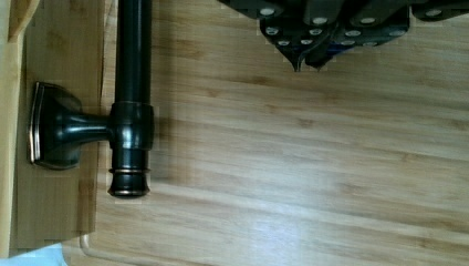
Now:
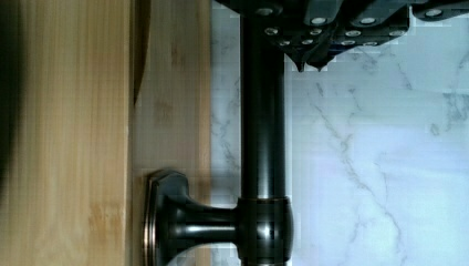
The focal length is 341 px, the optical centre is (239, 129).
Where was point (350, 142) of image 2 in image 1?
out of view
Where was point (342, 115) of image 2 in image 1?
out of view
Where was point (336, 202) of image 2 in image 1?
out of view
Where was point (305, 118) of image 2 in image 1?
out of view
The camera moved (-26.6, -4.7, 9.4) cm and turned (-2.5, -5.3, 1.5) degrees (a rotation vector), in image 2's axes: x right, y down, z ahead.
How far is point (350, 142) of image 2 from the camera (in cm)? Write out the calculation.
Match in image 1: out of view, so can't triangulate
Depth by eye ≈ 22.6 cm
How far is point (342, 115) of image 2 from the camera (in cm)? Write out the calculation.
Match in image 1: out of view, so can't triangulate
Depth by eye ≈ 22.8 cm
